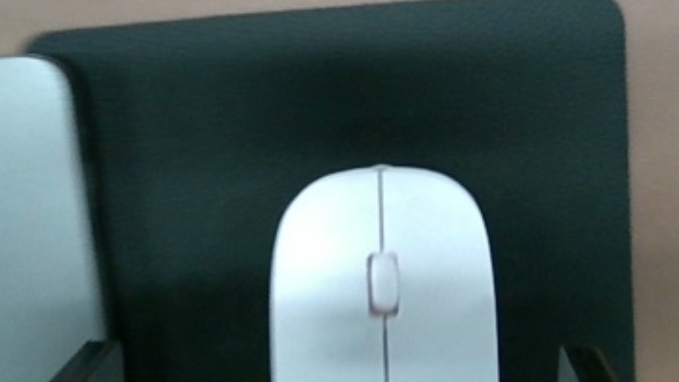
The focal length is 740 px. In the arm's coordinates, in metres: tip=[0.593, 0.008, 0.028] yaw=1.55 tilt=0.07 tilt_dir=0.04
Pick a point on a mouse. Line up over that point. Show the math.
Mouse: pixel (380, 274)
Where the gripper would land: (349, 305)
Gap right in the picture ~ 0.009 m
Gap up in the picture ~ 0.009 m
Picture right, in the arm's axes = (cos(yaw), sin(yaw)) = (cos(1.55), sin(1.55)) = (0.021, 1.000)
Picture up, in the arm's axes = (-sin(yaw), cos(yaw)) = (-1.000, 0.021)
Move = gap right * picture right + gap up * picture up = 0.009 * (0.021, 1.000) + 0.009 * (-1.000, 0.021) = (-0.009, 0.009) m
New position = tip + move = (0.593, 0.008) + (-0.009, 0.009) = (0.584, 0.017) m
Distance to move = sqrt((-0.009)**2 + 0.009**2) = 0.013 m
Already lined up (within 0.02 m)? 0.013 < 0.02, so yes
